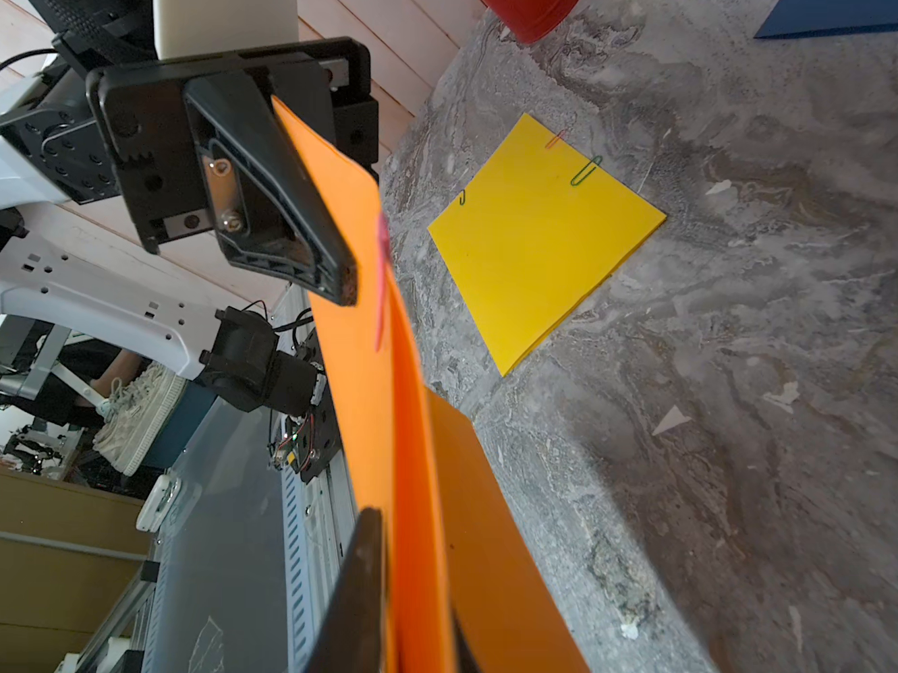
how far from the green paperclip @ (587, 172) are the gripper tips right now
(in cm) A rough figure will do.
about 33 centimetres
